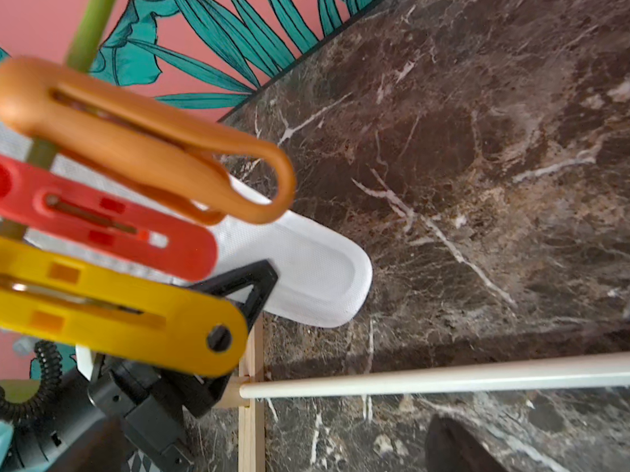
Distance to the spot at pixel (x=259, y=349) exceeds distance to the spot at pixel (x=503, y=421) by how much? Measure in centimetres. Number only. 16.5
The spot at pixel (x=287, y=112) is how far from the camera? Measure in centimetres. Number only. 46.3
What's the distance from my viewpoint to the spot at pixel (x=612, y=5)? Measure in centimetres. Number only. 24.1
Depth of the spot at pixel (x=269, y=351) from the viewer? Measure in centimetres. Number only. 40.7
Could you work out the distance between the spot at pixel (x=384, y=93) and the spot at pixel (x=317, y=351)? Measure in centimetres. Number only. 23.0
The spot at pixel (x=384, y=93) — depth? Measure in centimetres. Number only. 35.6
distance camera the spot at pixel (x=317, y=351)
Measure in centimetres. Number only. 35.7
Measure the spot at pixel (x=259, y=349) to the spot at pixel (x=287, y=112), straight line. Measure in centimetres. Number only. 26.2
